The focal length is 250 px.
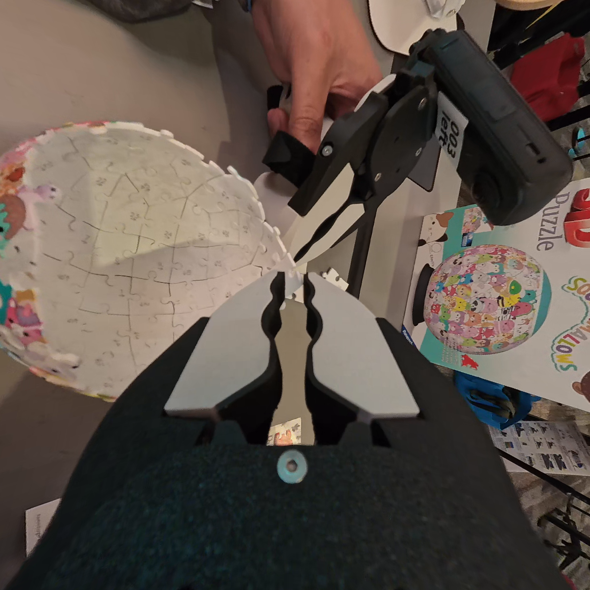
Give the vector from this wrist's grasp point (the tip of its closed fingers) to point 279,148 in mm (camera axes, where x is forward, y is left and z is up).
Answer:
(5, 9, 77)

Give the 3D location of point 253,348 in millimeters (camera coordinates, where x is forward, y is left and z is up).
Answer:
(80, 14, -17)

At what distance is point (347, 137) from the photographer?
13.1 cm

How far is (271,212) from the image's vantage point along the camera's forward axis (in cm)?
17.1

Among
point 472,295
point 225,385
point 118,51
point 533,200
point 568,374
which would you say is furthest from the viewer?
point 472,295

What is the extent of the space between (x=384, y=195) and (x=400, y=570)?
0.661 feet

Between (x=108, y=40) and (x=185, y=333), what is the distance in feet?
0.73

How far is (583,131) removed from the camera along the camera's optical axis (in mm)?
2427

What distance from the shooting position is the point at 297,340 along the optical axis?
258 mm

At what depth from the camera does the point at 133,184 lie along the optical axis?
0.396ft

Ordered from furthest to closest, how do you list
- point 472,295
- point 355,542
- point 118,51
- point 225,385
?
point 472,295 > point 118,51 > point 225,385 > point 355,542

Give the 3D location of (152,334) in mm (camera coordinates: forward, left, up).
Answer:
(150, 87, -24)

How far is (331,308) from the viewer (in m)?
0.10

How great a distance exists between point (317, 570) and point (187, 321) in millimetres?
165

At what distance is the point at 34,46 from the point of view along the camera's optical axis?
0.496 feet

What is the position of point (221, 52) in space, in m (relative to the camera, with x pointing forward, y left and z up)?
(0.203, 0.061, 0.199)

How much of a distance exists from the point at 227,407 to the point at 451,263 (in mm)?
318

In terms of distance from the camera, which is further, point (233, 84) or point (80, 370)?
point (233, 84)

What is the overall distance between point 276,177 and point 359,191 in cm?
6.3

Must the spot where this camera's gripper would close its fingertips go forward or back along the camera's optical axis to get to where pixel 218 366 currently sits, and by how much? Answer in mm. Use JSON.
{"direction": "back", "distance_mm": 69}

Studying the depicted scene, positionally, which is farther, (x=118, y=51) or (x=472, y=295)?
(x=472, y=295)

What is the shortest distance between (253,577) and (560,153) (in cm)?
18.1

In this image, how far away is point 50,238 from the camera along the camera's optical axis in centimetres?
7.9

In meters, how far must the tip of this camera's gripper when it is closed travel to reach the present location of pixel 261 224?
0.04

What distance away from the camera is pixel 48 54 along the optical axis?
0.15 meters

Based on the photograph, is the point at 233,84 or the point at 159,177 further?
the point at 233,84

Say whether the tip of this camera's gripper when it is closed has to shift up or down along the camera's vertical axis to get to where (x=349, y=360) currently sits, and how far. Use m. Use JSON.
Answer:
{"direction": "down", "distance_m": 0.031}
